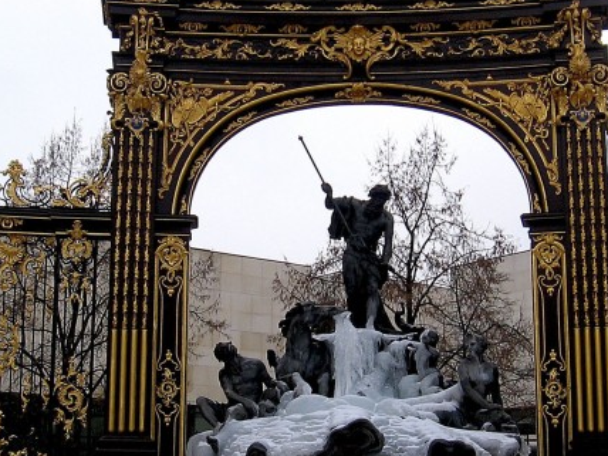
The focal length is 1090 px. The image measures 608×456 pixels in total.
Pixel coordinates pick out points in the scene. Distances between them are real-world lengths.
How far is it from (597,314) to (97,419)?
30.0ft

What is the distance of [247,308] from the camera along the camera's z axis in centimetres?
2293

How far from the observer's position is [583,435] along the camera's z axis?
32.4 ft

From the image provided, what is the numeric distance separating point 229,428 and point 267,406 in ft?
2.18

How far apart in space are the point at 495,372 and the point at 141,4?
198 inches

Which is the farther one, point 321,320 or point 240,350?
point 240,350

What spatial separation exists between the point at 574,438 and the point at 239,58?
493cm

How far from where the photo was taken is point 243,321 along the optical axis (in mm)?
22932

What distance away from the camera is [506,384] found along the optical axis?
62.1ft

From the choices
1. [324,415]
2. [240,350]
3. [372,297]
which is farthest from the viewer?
[240,350]

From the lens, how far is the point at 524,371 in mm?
18843

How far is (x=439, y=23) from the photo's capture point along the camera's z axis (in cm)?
1101

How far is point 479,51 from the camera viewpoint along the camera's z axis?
1091 cm

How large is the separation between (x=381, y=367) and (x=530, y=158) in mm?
2663

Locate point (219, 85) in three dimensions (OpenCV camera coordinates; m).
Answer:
(-0.85, -1.43, 11.02)

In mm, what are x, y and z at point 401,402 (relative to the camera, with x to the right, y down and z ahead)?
(795, 1427, 8878)

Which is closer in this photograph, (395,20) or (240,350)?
(395,20)

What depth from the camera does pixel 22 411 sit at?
34.3 ft

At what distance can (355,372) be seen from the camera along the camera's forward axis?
31.4ft

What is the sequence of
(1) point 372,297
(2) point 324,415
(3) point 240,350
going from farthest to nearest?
(3) point 240,350 → (1) point 372,297 → (2) point 324,415

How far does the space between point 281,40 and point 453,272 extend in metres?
8.11

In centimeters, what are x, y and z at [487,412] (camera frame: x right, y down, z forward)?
(154, 154, 906)

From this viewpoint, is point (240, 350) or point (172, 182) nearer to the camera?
point (172, 182)
